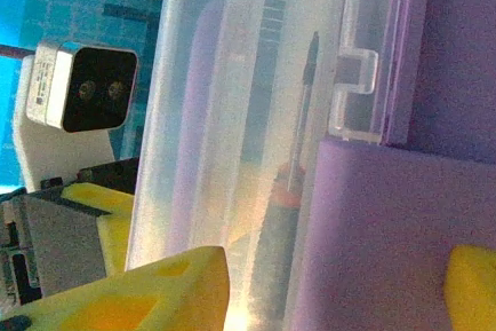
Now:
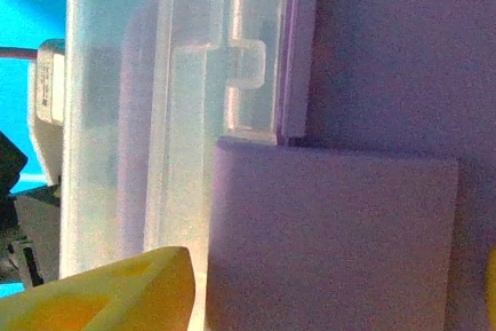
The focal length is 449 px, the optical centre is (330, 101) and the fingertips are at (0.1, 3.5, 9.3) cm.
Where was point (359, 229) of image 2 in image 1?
[445, 230]
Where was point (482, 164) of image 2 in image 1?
out of view
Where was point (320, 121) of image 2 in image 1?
[415, 128]
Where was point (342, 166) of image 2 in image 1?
[437, 171]
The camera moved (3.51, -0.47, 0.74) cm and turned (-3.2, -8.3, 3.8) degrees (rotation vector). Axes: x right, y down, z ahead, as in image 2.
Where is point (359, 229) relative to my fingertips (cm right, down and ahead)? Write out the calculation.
Same point in image 1: (445, 230)
Lens distortion: small
Corrected for the turn = (445, 230) rotated by (3.2, 8.3, -3.8) degrees = (523, 199)
Parallax in x = 523 - 359 = 164 px
Pixels from centre = 523 - 330 = 193 px
Depth = (focal length * move right - pixels from centre * move ahead) / parallax = (449 * 3.51 - 193 * 0.74) / 164 = (1575.99 - 142.82) / 164 = 1433.17 / 164 = 8.7 cm
Right of the camera = (x - centre x) * depth / focal length = (359 - 330) * 8.7 / 449 = 0.6 cm
Down from the camera = (y - centre y) * depth / focal length = (229 - 101) * 8.7 / 449 = 2.5 cm
From the fingertips = (right, down, depth) - fingertips = (0.6, 2.5, 8.7) - (0.1, 3.5, 9.3) = (0.5, -1.0, -0.6) cm
If I closed now, would that point be between the fingertips? maybe
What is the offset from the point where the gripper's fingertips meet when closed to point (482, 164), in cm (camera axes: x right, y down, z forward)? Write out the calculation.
Same point in image 1: out of view, so can't triangulate
Depth ~ 9.0 cm
Right of the camera = (x - centre x) * depth / focal length = (482 - 330) * 9.0 / 449 = 3.0 cm
Down from the camera = (y - centre y) * depth / focal length = (164 - 101) * 9.0 / 449 = 1.3 cm
From the fingertips = (right, down, depth) - fingertips = (3.0, 1.3, 9.0) - (0.1, 3.5, 9.3) = (2.9, -2.2, -0.3) cm
If I closed now, would that point be between the fingertips? no
